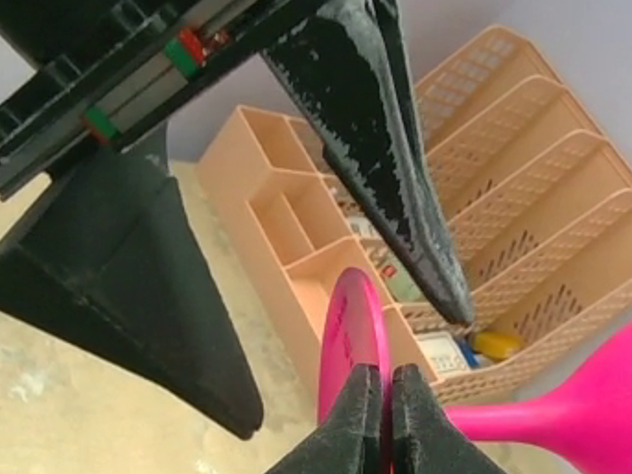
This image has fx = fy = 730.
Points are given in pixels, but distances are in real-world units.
The distance separating pixel column 107, row 275 and pixel column 437, row 28 is roughly 74.4 centimetres.
Seen from the camera, pixel column 102, row 395 lies at a depth of 52.5 centimetres.
The camera is separated from pixel column 415, row 34 by 85.0 centimetres.
Comparing pixel column 581, row 342 and pixel column 185, row 74, the more distant object is pixel column 581, row 342.
Pixel column 107, row 275 appears at a camera distance of 18.2 centimetres.
